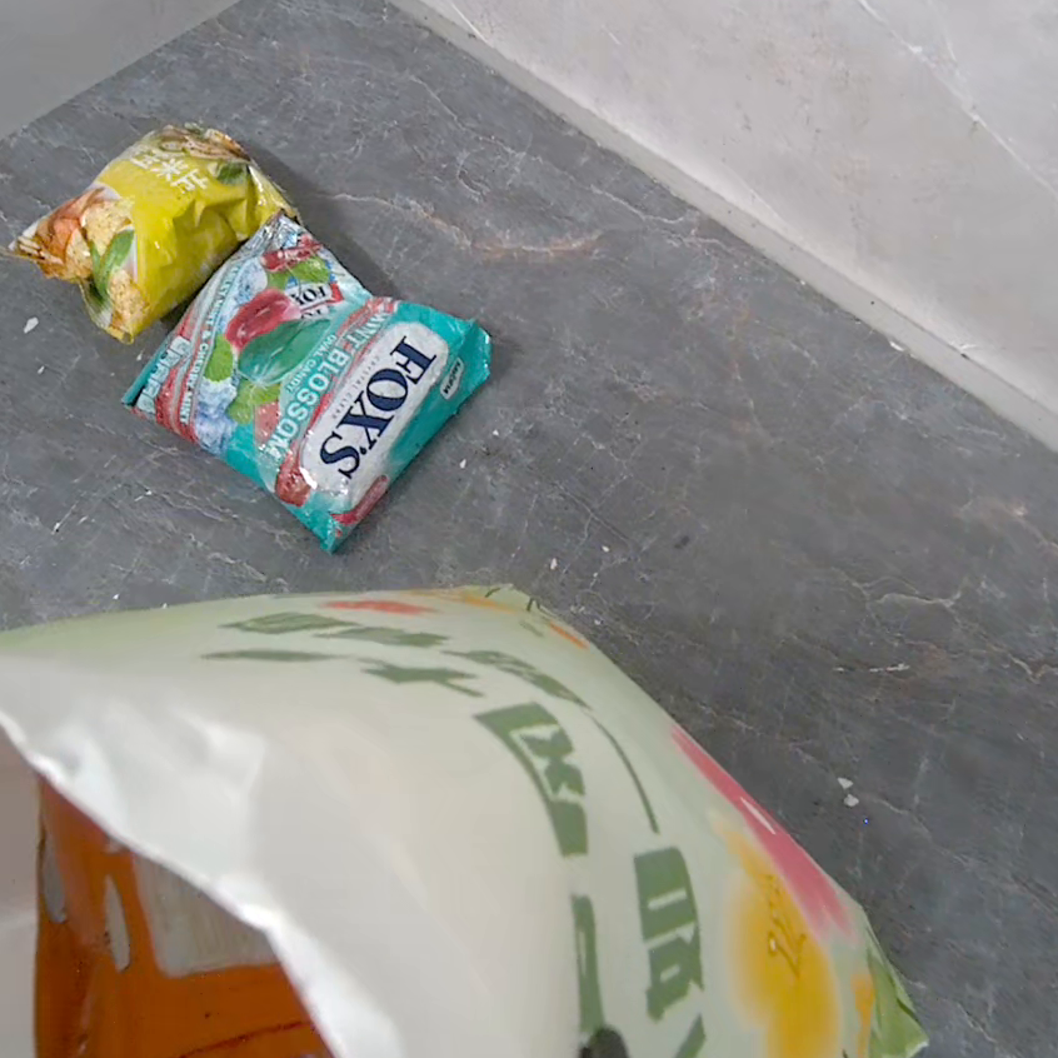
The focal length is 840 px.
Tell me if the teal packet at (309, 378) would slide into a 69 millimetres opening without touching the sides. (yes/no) no
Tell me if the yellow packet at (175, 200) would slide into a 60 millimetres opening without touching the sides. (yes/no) no
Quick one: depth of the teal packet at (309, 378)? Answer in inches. The teal packet at (309, 378) sits about 16.1 inches away.
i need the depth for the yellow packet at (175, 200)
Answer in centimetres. Looks like 43.4 centimetres.
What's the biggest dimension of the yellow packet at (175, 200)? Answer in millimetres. Around 107 millimetres long.
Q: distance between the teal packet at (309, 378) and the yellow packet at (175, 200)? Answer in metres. It comes to 0.122 metres.
